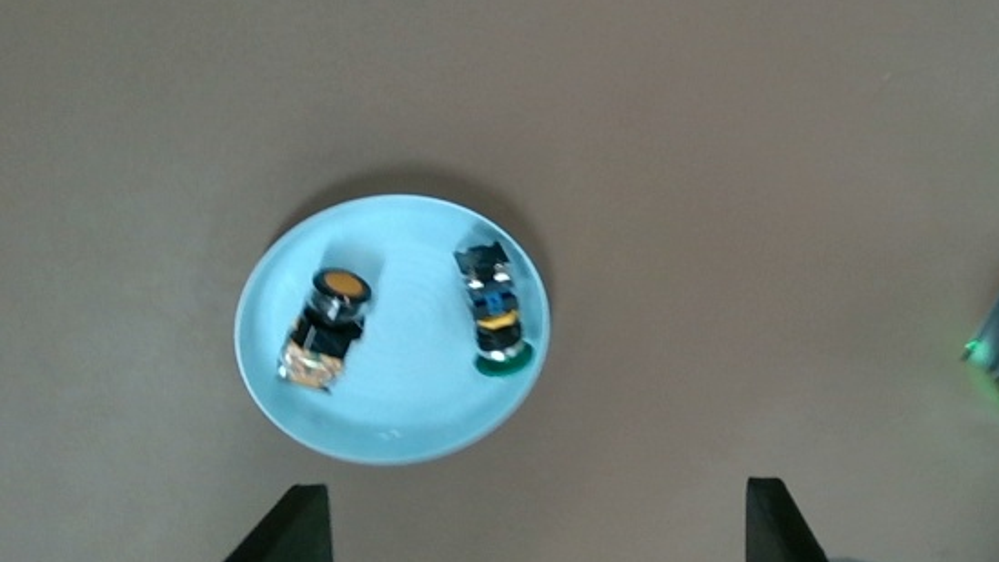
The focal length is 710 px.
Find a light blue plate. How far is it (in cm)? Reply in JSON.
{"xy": [410, 402], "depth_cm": 46.4}
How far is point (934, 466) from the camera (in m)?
0.635
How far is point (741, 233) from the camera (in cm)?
49.0
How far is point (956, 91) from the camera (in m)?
0.496
